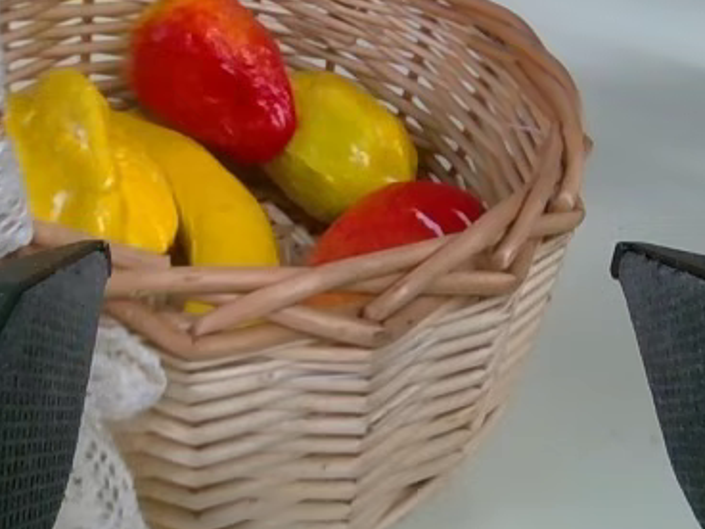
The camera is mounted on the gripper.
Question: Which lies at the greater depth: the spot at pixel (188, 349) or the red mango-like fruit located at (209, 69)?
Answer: the red mango-like fruit located at (209, 69)

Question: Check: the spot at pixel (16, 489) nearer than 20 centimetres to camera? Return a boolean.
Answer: true

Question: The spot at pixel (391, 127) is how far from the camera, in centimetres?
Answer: 26.6 centimetres

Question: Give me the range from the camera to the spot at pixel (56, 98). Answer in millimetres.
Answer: 224 millimetres

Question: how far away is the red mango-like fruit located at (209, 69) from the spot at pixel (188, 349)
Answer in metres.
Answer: 0.144 metres

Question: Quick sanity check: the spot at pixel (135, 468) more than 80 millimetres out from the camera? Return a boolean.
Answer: true

